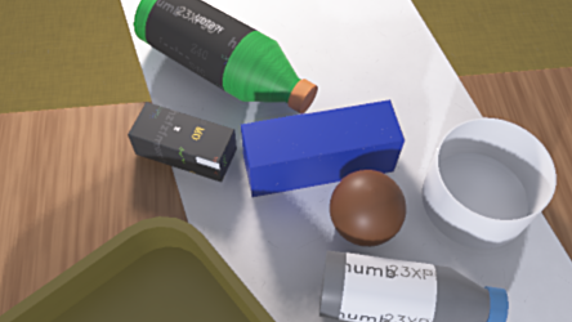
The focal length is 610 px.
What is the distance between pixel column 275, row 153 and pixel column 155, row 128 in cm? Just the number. 11.3
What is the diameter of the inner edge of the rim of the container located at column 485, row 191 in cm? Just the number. 9.3
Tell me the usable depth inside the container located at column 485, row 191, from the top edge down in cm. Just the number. 5.5
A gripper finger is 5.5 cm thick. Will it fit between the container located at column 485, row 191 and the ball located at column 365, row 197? no
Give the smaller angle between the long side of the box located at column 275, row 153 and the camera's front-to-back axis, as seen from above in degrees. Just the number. 76
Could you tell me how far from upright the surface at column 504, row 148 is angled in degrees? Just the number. 1
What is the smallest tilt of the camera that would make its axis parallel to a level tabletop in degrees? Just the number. 60
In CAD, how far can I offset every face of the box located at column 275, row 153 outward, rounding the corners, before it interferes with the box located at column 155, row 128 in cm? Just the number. 0.9
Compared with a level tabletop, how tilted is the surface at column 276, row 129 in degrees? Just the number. 0
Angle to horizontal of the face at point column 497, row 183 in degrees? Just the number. 0
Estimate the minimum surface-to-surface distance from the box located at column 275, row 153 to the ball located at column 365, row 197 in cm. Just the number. 1.2
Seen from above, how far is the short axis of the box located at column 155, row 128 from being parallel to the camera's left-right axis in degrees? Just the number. 72
